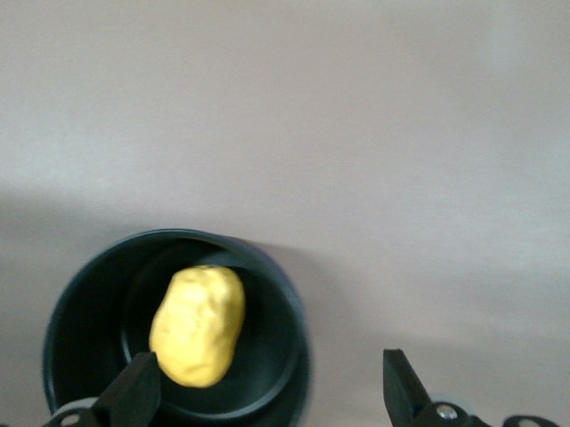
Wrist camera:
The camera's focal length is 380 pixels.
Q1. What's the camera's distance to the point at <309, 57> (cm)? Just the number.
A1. 32.0

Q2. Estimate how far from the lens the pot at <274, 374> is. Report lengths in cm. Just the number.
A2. 30.4

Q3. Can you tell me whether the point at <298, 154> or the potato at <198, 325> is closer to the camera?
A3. potato at <198, 325>

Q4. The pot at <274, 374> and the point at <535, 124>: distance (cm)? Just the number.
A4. 29.3

